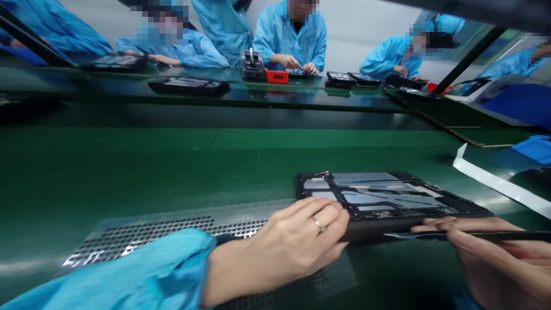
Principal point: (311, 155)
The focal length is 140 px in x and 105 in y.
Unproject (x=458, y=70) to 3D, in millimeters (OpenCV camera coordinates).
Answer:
(870, -663, 807)

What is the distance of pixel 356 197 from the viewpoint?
193mm

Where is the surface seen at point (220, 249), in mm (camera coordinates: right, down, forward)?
(-82, 112, 123)

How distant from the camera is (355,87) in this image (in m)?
0.911

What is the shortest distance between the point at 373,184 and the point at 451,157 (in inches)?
15.03

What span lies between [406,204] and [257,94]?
1012 mm

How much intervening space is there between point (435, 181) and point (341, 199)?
1.051 feet

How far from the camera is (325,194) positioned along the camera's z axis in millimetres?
199

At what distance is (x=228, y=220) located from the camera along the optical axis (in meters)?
0.213

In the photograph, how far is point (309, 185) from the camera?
0.224m

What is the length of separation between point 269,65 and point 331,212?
1.242 m

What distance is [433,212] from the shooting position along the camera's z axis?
169mm

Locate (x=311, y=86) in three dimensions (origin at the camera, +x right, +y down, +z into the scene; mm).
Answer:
(0, -570, 867)

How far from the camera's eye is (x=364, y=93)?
0.905m

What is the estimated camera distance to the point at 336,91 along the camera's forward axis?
2.919ft

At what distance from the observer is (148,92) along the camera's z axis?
55.2 centimetres

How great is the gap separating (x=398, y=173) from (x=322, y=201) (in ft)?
0.773
